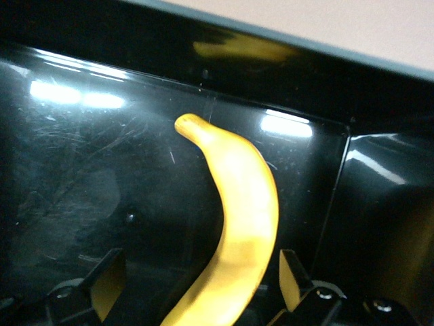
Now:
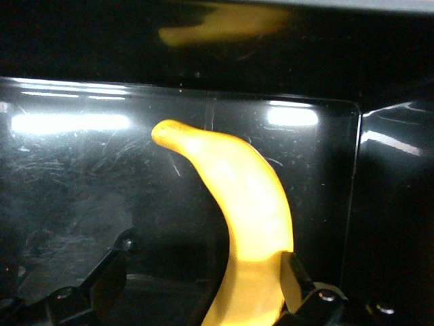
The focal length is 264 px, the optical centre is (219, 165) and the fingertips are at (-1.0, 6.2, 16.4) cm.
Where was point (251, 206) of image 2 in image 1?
[247, 200]
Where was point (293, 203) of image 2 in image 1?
[281, 203]
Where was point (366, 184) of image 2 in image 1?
[344, 196]
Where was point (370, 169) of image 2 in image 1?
[349, 184]
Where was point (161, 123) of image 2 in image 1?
[183, 116]
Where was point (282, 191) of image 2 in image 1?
[275, 192]
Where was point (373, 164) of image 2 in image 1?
[352, 180]
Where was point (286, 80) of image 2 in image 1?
[290, 97]
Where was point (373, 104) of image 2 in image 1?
[362, 130]
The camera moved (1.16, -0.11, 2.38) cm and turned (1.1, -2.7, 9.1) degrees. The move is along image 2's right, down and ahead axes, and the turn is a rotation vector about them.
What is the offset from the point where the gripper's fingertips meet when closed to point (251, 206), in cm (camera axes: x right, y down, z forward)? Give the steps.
In image 1: (247, 200)
Lens distortion: small, but the shift is too small to rely on once the turn is undone
Depth by eye ≈ 14.2 cm
Right of the camera = (x − centre x) × depth / focal length = (251 − 219) × 14.2 / 264 = 1.7 cm
Down from the camera = (y − centre y) × depth / focal length = (206 − 165) × 14.2 / 264 = 2.2 cm
Offset = (right, down, depth) − fingertips = (1.7, 2.2, 14.2) − (-1.0, 6.2, 16.4) = (2.7, -4.0, -2.2) cm
Between the fingers? no
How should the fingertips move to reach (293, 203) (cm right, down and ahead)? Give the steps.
In image 1: (281, 203)
Lens distortion: small
With the camera's turn undone = (281, 203) rotated by (-1.1, 2.7, -9.1) degrees = (300, 197)
Parallax in x = 300 − 293 = 7 px, too small to triangulate
Depth by eye ≈ 17.8 cm
Right of the camera = (x − centre x) × depth / focal length = (293 − 219) × 17.8 / 264 = 5.0 cm
Down from the camera = (y − centre y) × depth / focal length = (203 − 165) × 17.8 / 264 = 2.6 cm
Offset = (right, down, depth) − fingertips = (5.0, 2.6, 17.8) − (-1.0, 6.2, 16.4) = (6.0, -3.6, 1.4) cm
Between the fingers? no
